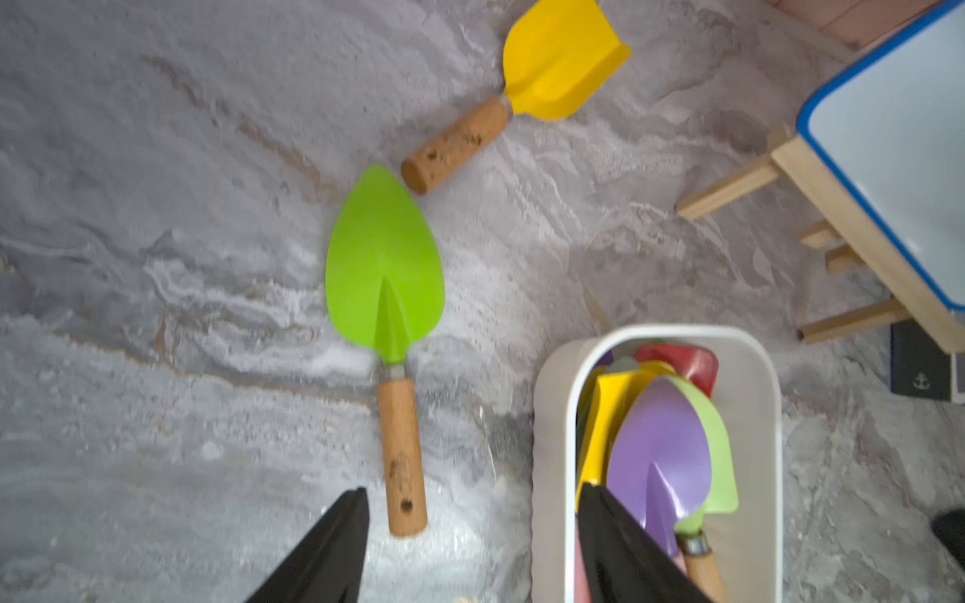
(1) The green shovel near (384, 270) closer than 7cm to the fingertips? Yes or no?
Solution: No
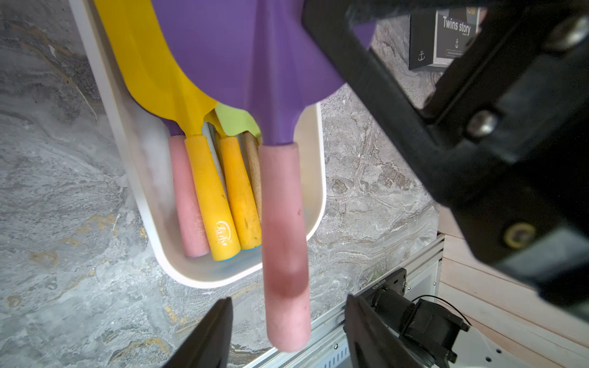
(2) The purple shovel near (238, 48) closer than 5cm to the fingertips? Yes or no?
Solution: No
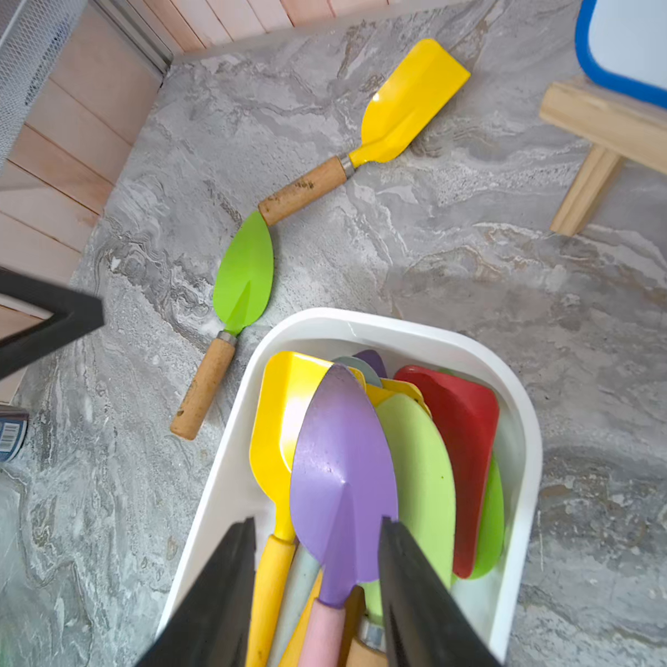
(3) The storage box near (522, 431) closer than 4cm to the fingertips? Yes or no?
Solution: No
